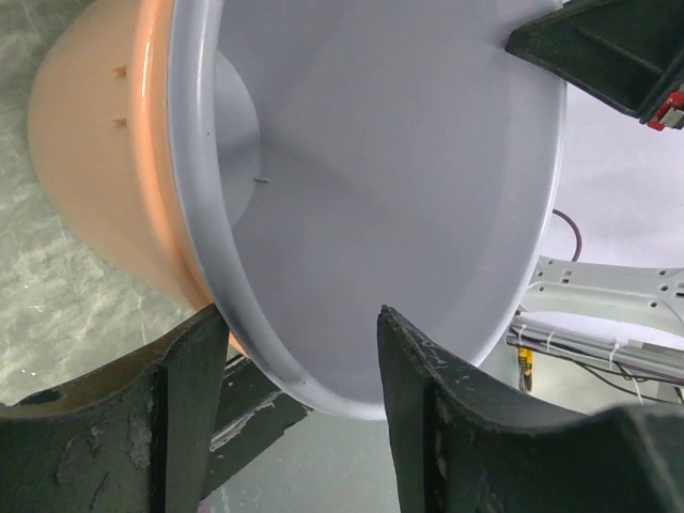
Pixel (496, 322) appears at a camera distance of 27.1cm.
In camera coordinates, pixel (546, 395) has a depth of 107.6cm.
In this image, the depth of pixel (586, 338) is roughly 87.6cm.
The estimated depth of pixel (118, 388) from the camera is 7.8cm.
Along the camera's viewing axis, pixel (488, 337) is 26.5cm out.
